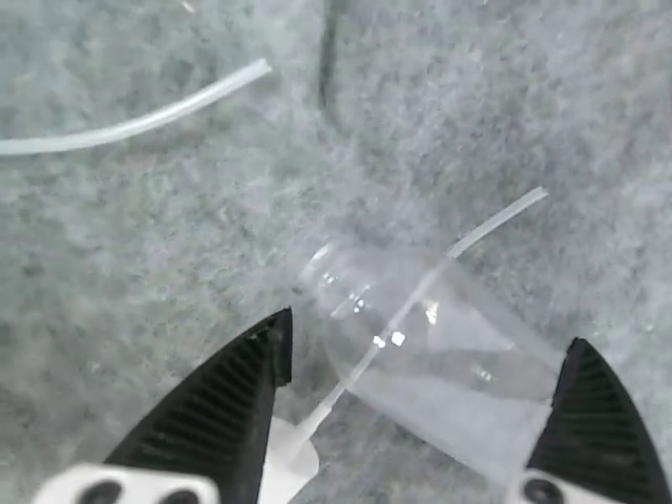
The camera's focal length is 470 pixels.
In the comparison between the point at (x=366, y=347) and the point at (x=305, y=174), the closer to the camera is the point at (x=305, y=174).
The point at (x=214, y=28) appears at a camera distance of 10.8 cm.
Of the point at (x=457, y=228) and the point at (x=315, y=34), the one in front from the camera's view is the point at (x=315, y=34).
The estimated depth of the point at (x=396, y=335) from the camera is 14.7 cm.
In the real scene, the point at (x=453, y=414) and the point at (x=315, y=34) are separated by 12.2 cm, point to point.
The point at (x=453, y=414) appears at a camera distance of 15.7 cm.
